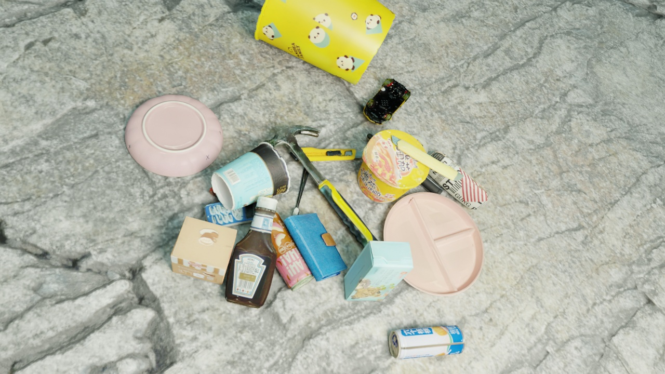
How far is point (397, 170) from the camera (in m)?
0.957
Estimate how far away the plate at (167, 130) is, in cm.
96.2
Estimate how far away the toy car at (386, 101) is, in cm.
113.6
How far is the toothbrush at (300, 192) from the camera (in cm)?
100.1
